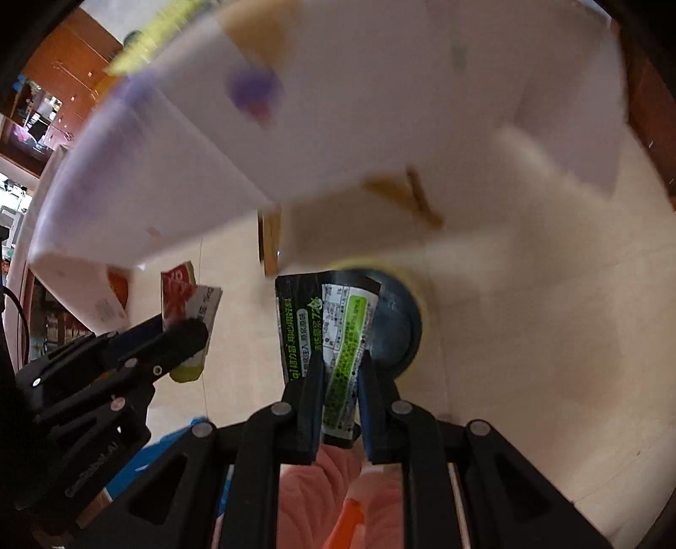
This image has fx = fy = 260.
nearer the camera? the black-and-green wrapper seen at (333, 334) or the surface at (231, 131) the black-and-green wrapper seen at (333, 334)
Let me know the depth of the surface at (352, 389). 10 centimetres
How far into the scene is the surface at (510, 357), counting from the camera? 49 centimetres
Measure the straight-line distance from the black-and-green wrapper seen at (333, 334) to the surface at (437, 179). 63 centimetres
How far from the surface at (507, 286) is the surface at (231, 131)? 63 centimetres
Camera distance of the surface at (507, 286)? 53 centimetres
